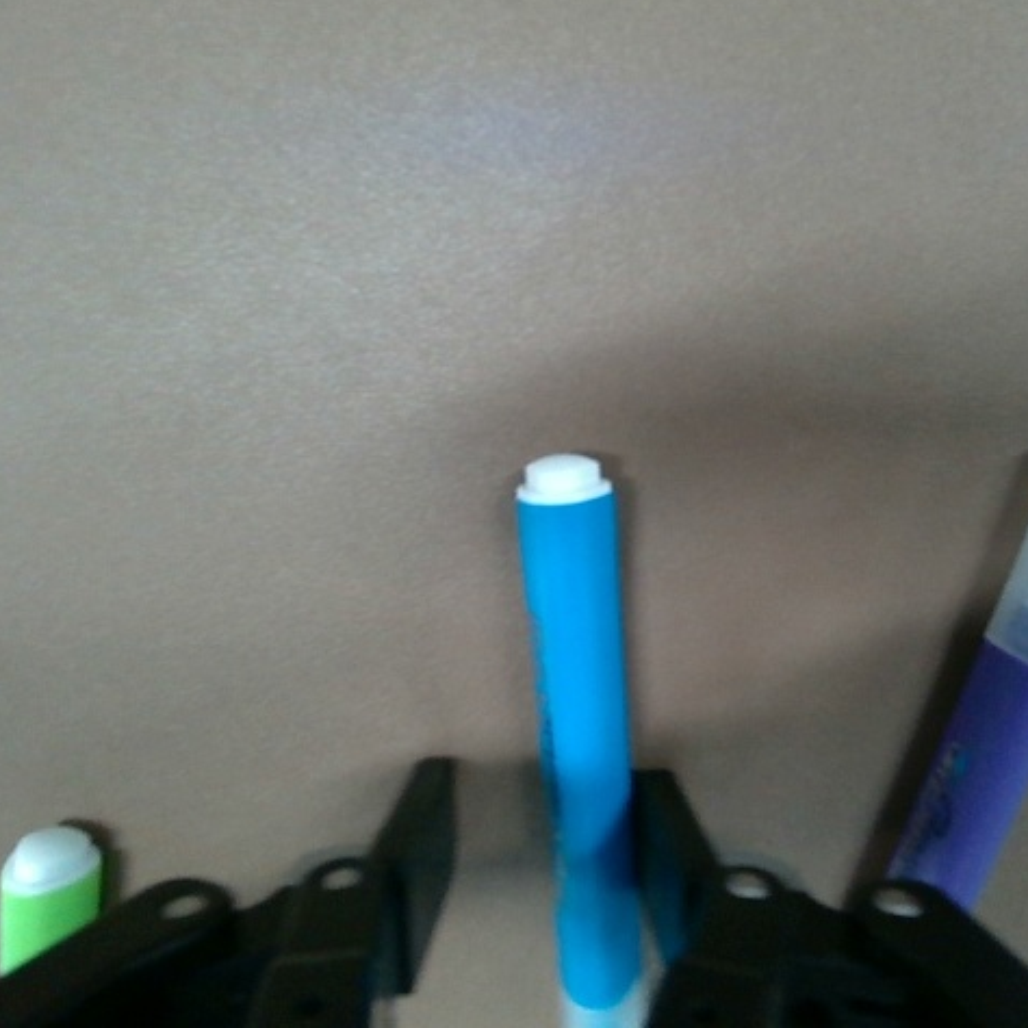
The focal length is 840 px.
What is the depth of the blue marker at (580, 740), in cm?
15.1
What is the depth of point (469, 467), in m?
0.144
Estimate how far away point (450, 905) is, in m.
0.162
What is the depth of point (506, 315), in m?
0.139
